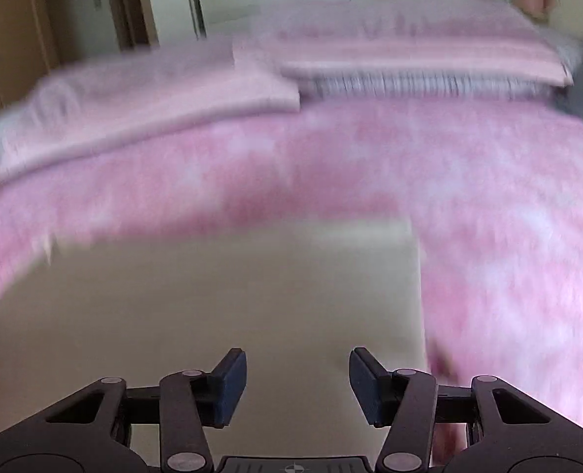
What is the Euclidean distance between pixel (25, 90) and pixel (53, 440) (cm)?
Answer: ~212 centimeters
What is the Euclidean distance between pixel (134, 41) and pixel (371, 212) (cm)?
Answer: ~274 centimeters
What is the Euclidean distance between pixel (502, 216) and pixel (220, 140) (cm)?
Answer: ~45 centimeters
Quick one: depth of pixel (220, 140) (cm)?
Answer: ~60 centimeters
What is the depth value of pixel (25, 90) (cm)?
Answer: ~145 centimeters
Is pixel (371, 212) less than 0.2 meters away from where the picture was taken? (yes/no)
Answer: no
